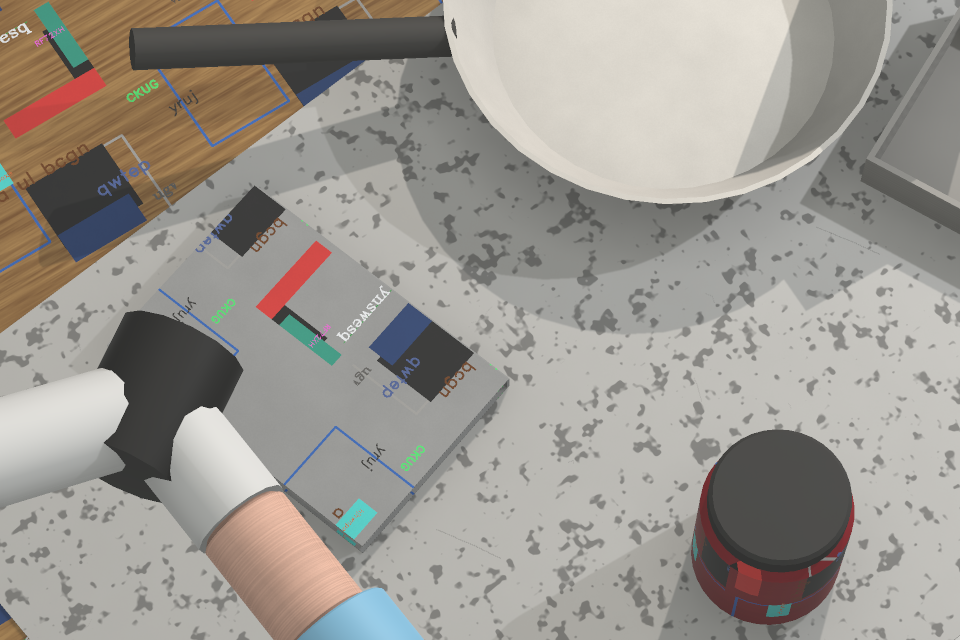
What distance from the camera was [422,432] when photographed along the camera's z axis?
1833 millimetres

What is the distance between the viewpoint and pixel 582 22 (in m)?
1.931

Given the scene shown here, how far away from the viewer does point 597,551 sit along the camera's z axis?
182.1 centimetres

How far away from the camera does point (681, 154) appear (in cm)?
190.1

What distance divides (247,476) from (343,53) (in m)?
0.314

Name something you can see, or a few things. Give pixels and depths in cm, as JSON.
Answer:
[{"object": "jar", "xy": [772, 527], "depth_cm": 172.6}]

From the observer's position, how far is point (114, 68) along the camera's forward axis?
192.4 centimetres

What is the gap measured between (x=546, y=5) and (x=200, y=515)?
42.7 centimetres

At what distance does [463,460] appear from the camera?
6.034 ft

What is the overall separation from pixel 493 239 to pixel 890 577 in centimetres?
27.7

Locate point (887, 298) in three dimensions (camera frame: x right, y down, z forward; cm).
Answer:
(21.5, -1.1, 187.5)

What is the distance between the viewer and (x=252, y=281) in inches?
73.38

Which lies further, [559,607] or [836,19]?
[836,19]

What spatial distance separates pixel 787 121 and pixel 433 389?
24.7cm

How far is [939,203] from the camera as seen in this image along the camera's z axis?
1.871 m

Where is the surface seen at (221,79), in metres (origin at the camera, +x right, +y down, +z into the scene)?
(-0.140, -0.130, 1.922)

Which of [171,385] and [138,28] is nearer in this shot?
[171,385]
